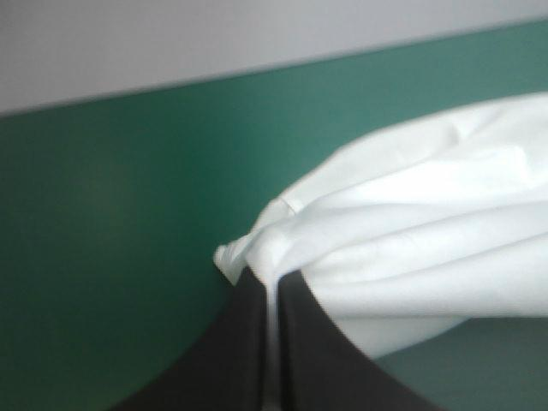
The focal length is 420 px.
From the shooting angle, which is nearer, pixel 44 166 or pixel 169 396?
pixel 169 396

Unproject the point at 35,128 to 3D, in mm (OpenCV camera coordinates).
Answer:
(-236, -56, 430)

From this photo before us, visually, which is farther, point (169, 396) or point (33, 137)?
point (33, 137)

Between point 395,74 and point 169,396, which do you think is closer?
point 169,396

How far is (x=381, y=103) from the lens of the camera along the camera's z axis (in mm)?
409

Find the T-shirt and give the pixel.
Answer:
(411, 248)

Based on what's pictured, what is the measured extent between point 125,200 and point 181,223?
59 millimetres

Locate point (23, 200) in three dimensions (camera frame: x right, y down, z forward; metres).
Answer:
(-0.227, 0.015, 0.393)

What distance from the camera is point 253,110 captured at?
0.418 m

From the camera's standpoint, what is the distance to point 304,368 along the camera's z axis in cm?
7.0

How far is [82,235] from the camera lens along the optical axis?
0.372m

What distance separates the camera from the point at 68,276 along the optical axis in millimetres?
356

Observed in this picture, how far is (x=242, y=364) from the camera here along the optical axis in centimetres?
7.1

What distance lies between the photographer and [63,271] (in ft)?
1.178

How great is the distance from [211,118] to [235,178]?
0.074m

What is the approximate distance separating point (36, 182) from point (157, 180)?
115 millimetres

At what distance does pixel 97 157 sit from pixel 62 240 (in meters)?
0.085

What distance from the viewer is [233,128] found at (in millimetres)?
410
